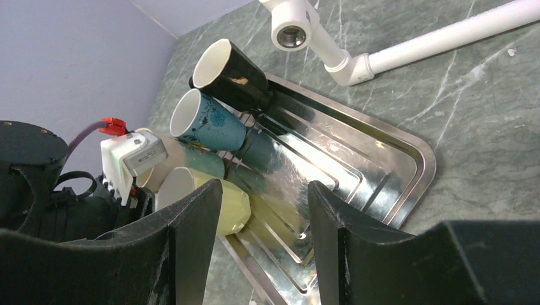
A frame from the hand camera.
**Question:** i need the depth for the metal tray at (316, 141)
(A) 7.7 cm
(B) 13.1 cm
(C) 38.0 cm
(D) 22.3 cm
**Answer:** C

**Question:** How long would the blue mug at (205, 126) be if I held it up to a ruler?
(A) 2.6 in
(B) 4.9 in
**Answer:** B

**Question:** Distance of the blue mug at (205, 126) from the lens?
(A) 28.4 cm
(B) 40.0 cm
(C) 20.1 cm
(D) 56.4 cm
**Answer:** B

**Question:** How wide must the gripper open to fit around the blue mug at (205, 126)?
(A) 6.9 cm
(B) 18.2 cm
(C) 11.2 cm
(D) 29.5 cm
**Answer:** A

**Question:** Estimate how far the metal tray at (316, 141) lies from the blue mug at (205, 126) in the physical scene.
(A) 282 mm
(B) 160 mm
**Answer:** B

